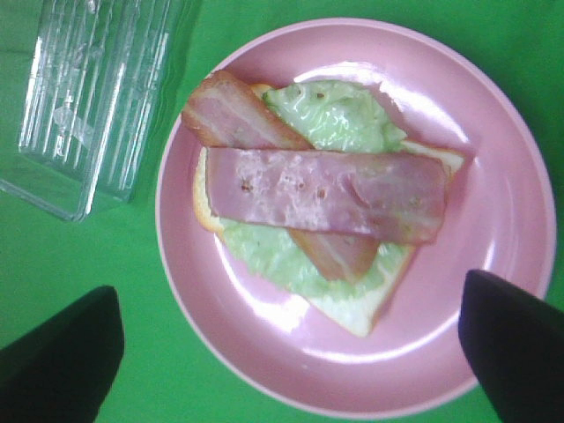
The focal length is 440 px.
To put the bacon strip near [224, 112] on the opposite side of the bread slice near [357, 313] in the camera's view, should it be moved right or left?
Right

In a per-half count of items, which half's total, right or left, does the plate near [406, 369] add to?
Right

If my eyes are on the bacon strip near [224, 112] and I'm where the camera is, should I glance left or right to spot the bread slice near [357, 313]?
Right

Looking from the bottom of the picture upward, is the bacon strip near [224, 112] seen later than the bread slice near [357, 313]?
Yes

